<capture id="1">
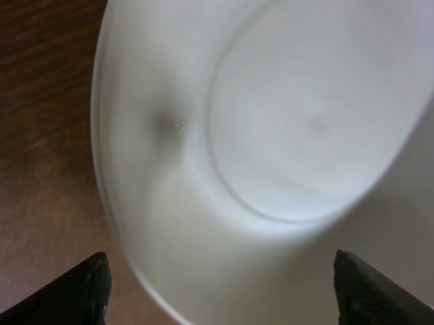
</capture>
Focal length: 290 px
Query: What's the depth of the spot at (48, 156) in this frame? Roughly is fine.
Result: Approx. 0.12 m.
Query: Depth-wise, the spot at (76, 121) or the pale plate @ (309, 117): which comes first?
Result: The spot at (76, 121).
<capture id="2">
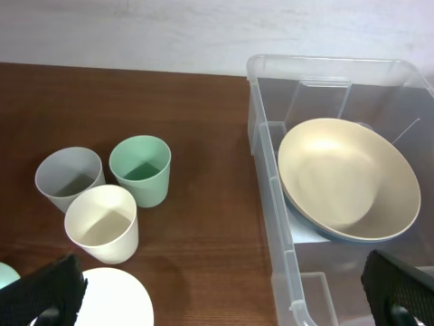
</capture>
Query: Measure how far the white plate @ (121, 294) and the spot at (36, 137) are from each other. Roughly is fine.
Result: Approx. 0.32 m.
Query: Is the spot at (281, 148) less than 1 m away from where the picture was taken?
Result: Yes.
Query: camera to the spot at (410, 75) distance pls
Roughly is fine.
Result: Approx. 0.46 m.
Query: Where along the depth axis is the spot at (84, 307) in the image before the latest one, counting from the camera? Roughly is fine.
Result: Approx. 0.08 m.
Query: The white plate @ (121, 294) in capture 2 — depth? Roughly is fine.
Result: Approx. 0.33 m.
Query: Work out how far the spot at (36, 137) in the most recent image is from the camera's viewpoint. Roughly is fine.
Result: Approx. 0.50 m.
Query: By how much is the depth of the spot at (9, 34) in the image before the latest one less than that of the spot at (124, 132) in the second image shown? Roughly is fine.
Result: 0.41 m.
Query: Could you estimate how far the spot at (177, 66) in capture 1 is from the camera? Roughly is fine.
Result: Approx. 0.12 m.
